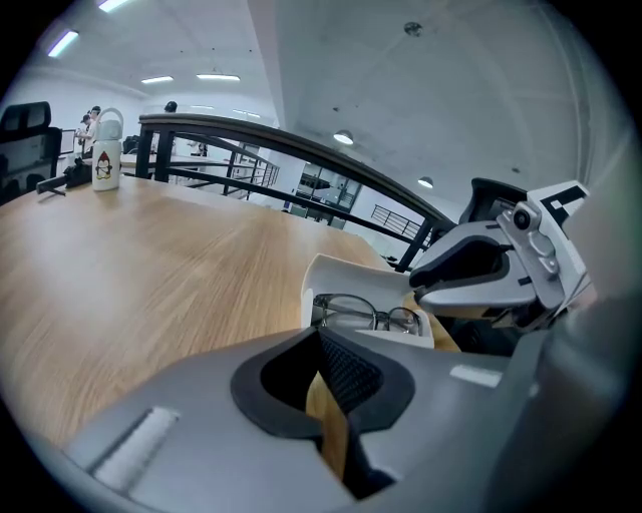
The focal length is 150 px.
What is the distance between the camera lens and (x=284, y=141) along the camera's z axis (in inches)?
18.81

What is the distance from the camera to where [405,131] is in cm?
328.2

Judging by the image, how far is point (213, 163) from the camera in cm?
110.3

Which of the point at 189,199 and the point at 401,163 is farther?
the point at 401,163

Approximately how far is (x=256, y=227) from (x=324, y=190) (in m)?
6.514

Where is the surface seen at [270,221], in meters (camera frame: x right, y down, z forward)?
(-0.106, -0.071, 0.344)

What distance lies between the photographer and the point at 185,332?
85mm

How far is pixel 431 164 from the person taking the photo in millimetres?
3972

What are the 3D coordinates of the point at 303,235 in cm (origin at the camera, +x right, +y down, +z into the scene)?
(-2.7, -3.7, 33.9)

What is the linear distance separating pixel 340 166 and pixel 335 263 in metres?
0.537

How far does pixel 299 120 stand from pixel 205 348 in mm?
6772

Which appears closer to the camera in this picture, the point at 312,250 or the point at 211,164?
the point at 312,250

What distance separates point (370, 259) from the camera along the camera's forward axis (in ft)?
1.199

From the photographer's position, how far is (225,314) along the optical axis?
0.375 feet

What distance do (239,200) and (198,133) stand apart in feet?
1.291

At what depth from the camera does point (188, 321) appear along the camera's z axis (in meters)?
0.093

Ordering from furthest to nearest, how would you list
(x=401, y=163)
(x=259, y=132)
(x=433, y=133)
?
1. (x=401, y=163)
2. (x=433, y=133)
3. (x=259, y=132)

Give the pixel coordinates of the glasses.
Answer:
(366, 313)
